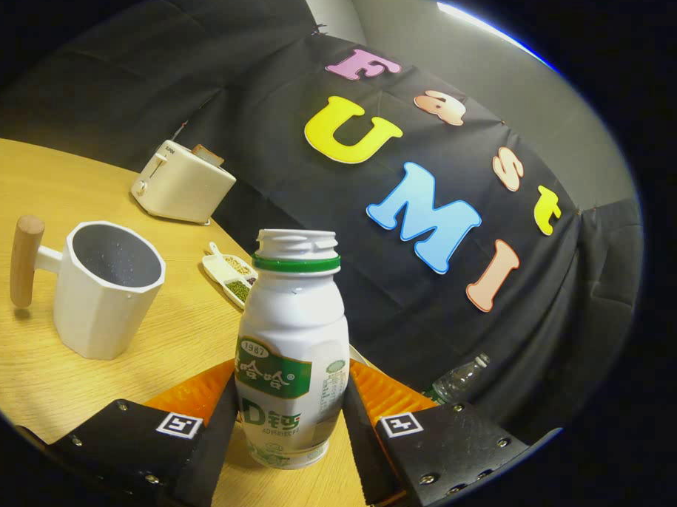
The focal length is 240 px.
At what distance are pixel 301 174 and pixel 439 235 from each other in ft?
1.600

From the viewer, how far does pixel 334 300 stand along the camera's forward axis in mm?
102

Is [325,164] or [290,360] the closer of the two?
[290,360]

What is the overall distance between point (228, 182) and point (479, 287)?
32.93 inches

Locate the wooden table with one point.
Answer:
[7, 360]

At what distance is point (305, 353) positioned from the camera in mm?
86

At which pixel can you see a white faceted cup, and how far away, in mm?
[107,293], 79 mm

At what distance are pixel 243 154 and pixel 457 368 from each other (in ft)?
2.986

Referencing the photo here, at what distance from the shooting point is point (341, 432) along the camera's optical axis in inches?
8.92

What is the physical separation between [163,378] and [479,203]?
36.53 inches

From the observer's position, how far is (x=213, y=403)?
76 mm

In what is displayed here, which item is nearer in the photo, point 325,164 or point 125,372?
point 125,372

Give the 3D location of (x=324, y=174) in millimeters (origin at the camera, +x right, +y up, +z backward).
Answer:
(-36, 286, -733)

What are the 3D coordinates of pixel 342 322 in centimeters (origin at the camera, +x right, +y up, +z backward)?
(0.2, -3.5, -10.3)

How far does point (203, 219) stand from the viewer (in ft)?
1.692

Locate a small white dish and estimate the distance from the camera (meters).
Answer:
[230,275], 0.373 meters

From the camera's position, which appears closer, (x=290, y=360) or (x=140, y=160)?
(x=290, y=360)

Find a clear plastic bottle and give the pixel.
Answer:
[459,378]

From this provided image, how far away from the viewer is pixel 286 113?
2.408ft

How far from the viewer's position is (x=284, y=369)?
0.277 ft

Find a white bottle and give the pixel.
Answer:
(291, 338)

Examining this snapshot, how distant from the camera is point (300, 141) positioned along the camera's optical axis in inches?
28.90

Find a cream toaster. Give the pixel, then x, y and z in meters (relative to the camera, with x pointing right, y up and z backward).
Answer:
(180,184), at (-0.296, 0.161, -0.380)
